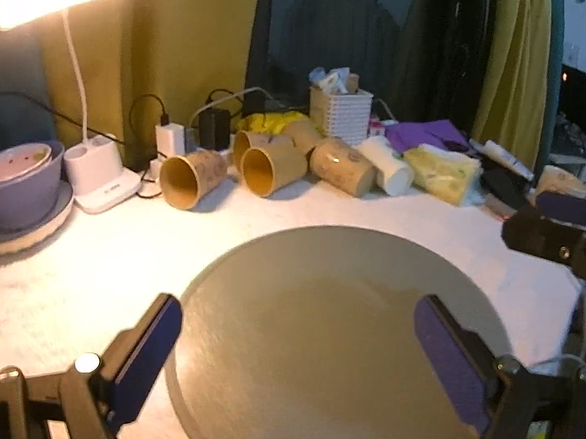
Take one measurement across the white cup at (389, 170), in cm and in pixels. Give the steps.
True size ≈ 10.2 cm
Edge pixels: (364, 141), (406, 190)
Size in the image = sqrt((406 - 364)^2 + (190 - 141)^2) = 65 px
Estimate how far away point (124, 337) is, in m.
0.084
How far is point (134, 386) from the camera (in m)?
0.074
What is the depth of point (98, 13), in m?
0.292
